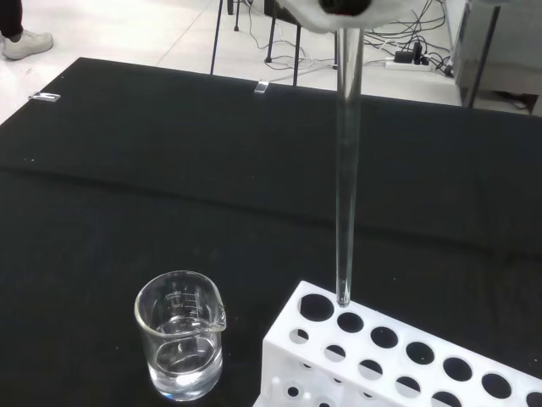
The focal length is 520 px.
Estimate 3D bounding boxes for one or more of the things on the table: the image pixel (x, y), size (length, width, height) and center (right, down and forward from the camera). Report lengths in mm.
glass beaker: [180, 317], [67, 66, 99], [-75, 116, 446] mm

